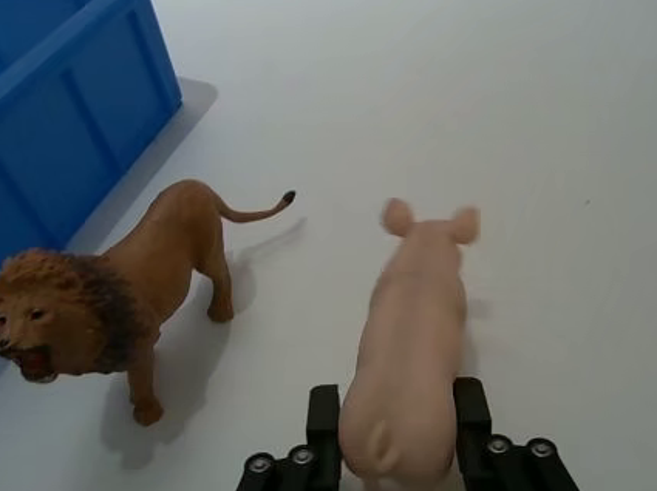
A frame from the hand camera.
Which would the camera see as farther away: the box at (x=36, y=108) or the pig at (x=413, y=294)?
box
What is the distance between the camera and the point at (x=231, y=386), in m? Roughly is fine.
0.21
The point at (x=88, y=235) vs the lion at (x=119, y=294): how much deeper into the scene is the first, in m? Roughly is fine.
0.10
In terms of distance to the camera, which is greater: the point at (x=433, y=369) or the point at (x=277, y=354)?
point at (x=277, y=354)
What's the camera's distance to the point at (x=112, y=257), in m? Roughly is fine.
0.18
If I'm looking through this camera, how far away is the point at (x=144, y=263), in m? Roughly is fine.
0.19
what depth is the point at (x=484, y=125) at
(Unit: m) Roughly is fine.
0.29
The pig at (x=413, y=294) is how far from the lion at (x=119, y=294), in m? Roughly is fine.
0.08
